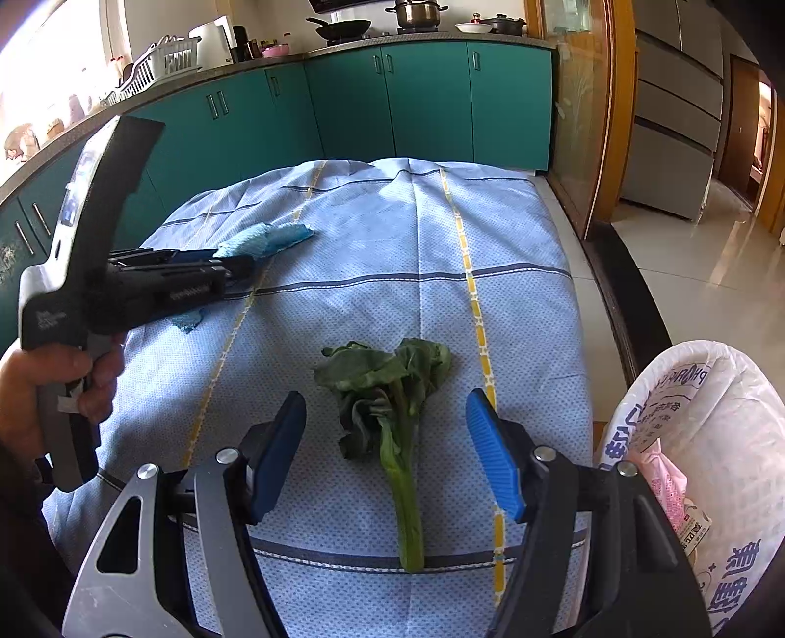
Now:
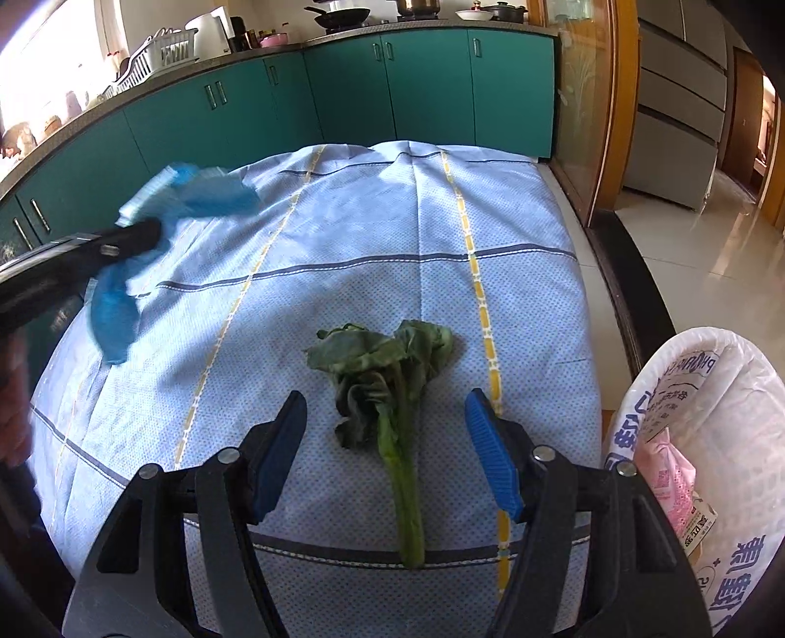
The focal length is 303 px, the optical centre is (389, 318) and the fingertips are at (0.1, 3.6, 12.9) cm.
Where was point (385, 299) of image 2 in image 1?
[386, 317]
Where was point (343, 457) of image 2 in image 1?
[346, 468]
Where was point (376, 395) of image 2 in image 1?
[379, 410]
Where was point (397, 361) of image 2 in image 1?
[399, 378]
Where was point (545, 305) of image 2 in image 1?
[540, 323]
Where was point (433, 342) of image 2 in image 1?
[432, 359]
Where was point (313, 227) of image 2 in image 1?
[315, 245]
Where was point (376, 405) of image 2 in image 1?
[379, 420]
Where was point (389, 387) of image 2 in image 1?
[391, 402]
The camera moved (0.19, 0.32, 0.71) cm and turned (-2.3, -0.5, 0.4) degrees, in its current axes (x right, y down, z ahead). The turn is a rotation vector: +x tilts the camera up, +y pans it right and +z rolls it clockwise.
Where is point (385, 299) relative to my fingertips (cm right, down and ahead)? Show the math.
Same point in image 1: (386, 317)
Lens distortion: small
Without the rotation = (386, 317) rotated by (2.3, 0.5, -0.4) degrees = (389, 305)
Parallax in y = 305 - 299 = 6 px, too small to triangulate
Estimated depth ≈ 16.9 cm
Right of the camera = (x - centre x) · depth / focal length = (385 - 389) · 16.9 / 303 = -0.2 cm
Down from the camera = (y - centre y) · depth / focal length = (299 - 318) · 16.9 / 303 = -1.1 cm
From the fingertips = (right, down, depth) - fingertips = (-0.2, -1.1, 16.9) - (0.1, 3.6, 12.9) = (-0.3, -4.7, 4.0) cm
Between the fingers? no
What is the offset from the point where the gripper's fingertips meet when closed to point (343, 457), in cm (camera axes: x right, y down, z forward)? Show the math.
Same point in image 1: (346, 468)
Lens distortion: small
Without the rotation = (346, 468) rotated by (2.3, 0.5, -0.4) degrees = (350, 453)
Parallax in x = 350 - 343 = 7 px, too small to triangulate
Estimated depth ≈ 11.5 cm
Right of the camera ≈ -1.9 cm
Down from the camera ≈ 5.7 cm
From the fingertips = (right, down, depth) - fingertips = (-1.9, 5.7, 11.5) - (0.1, 3.6, 12.9) = (-2.0, 2.1, -1.4) cm
Between the fingers? maybe
